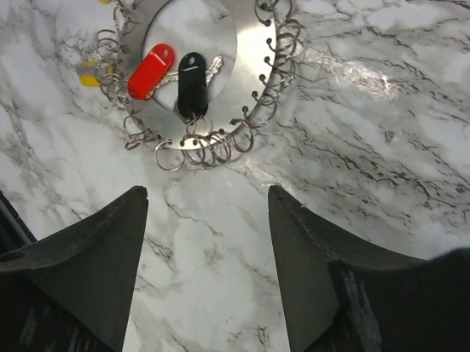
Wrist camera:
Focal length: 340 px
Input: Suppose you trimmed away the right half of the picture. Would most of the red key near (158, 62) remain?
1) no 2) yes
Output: 2
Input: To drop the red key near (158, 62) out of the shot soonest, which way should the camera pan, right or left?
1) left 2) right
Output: 2
